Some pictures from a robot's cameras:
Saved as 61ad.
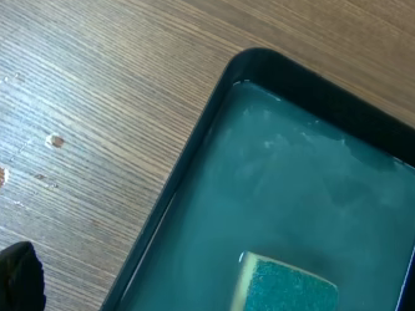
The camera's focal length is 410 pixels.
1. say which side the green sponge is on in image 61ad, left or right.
right
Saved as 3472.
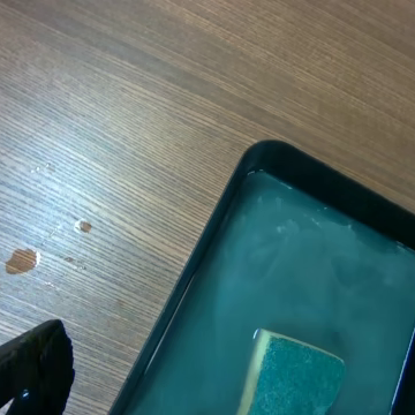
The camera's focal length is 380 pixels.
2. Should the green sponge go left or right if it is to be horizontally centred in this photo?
left
